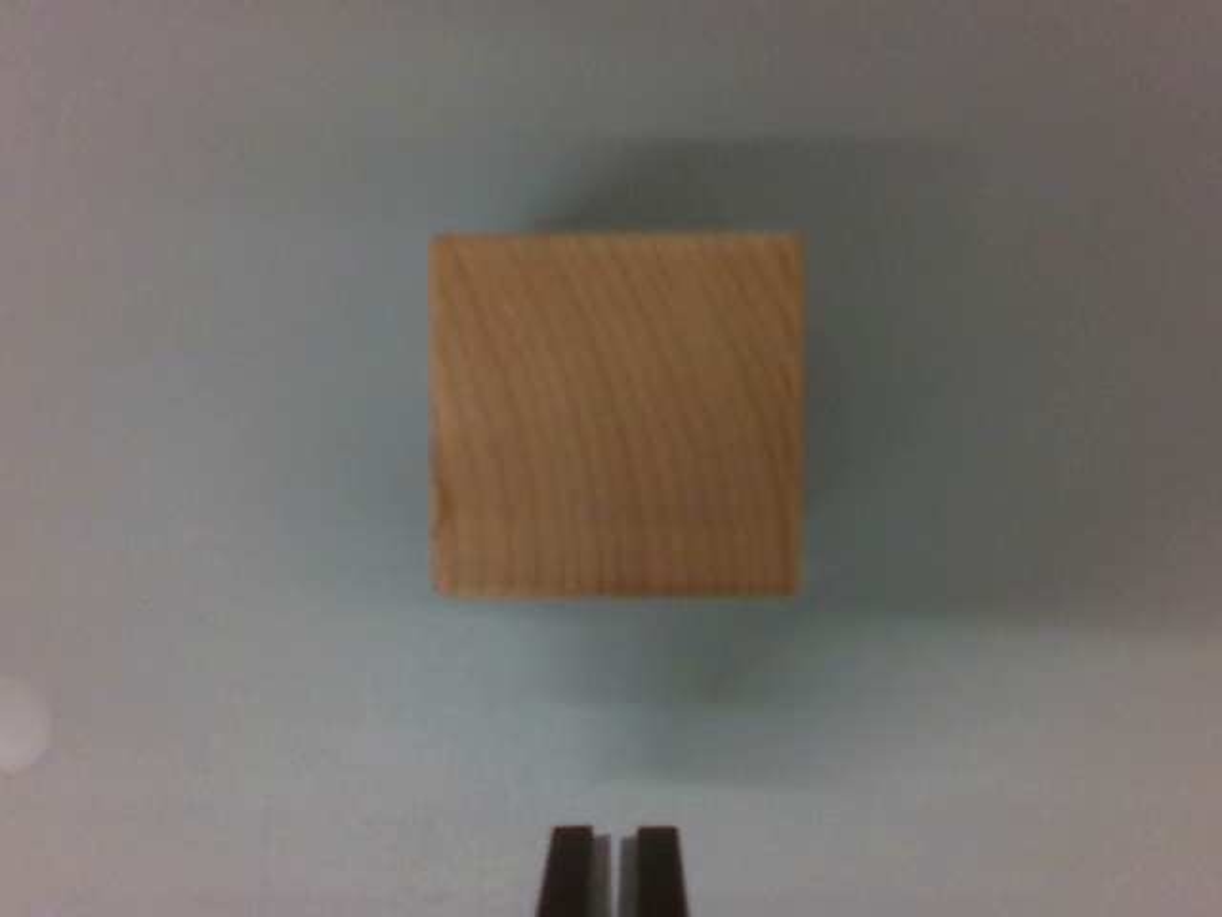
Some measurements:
The bench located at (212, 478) or the wooden cube, farther from camera?
Answer: The bench is the farther one.
With the gripper opened to 2.7 cm, will the wooden cube fit between the fingers? (yes/no)
Answer: No
How far is the bench located from the wooden cube located at (613, 415)?
Answer: About 7.8 cm.
